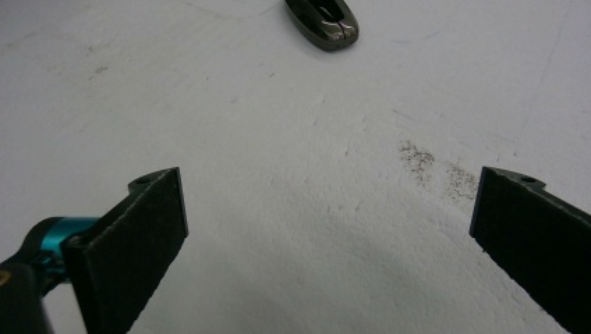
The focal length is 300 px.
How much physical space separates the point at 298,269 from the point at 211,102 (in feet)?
0.39

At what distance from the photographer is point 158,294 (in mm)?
127

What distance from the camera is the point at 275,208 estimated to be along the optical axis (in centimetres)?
14.7

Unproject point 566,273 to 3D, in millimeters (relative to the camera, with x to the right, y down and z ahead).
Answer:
(58, 23, 64)

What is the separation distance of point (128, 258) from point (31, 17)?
0.32 m

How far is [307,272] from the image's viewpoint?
5.08 inches

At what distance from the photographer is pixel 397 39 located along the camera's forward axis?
0.22 meters

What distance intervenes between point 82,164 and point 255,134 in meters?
0.10

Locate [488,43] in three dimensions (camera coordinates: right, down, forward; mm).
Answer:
(135, -86, 210)

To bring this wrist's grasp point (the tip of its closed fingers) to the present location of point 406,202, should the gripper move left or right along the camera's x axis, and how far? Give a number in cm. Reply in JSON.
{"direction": "right", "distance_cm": 4.4}

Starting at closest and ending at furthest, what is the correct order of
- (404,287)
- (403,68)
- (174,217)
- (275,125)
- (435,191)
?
(174,217)
(404,287)
(435,191)
(275,125)
(403,68)

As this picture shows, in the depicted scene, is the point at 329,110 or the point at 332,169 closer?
the point at 332,169

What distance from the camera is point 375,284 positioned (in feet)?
0.41

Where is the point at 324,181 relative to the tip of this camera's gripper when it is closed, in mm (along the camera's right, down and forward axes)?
(6, 1, 41)

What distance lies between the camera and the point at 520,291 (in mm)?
119

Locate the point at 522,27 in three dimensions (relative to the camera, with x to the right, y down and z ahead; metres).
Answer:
(0.165, -0.101, 0.218)

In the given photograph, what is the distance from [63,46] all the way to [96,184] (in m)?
0.15

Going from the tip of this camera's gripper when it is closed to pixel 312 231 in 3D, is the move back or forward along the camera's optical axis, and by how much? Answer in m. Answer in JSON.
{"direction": "forward", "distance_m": 0.027}

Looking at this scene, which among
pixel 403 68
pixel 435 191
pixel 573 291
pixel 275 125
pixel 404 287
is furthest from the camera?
pixel 403 68

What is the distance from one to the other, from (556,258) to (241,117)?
0.15m

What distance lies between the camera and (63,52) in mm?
234

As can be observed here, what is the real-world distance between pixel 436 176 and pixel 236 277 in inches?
4.25

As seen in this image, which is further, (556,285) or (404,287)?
(404,287)

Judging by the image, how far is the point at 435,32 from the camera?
0.22 meters

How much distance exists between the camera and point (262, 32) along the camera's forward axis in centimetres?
23.3

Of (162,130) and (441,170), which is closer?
(441,170)

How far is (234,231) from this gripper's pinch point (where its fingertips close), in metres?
0.05
